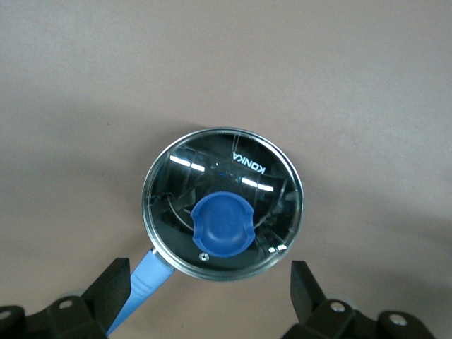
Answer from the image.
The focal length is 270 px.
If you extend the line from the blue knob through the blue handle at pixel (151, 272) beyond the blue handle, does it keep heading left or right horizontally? Left.
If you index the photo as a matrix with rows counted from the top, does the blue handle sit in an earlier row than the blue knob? No.
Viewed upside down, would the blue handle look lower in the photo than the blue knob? No.
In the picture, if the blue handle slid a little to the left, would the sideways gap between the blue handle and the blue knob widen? Yes.
